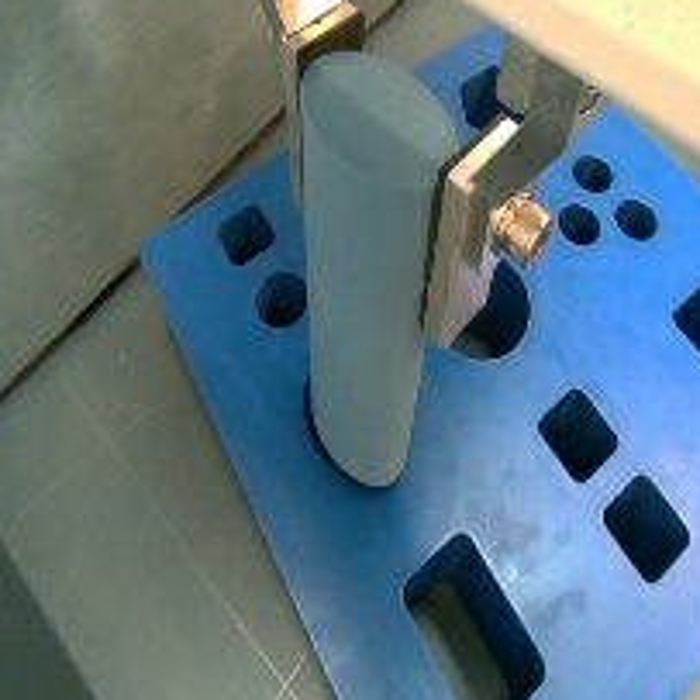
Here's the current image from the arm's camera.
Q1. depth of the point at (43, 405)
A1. 27.0 cm

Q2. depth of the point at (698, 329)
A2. 24.5 cm

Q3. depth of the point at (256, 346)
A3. 22.2 cm

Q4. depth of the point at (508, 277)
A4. 24.0 cm

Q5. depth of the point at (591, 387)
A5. 21.0 cm

